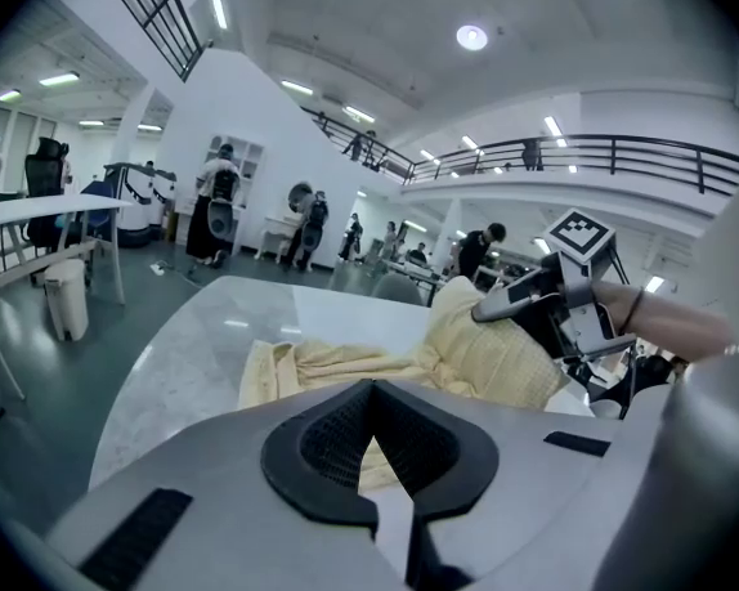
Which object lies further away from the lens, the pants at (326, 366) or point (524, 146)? point (524, 146)
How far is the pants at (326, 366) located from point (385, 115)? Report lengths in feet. 30.1ft
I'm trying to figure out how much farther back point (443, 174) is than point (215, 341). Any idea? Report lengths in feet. 13.8ft
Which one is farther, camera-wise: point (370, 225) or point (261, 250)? point (370, 225)
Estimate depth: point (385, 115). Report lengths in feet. 19.3ft
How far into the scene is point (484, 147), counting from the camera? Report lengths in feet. 10.3ft
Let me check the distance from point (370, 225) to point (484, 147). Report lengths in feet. 14.2ft
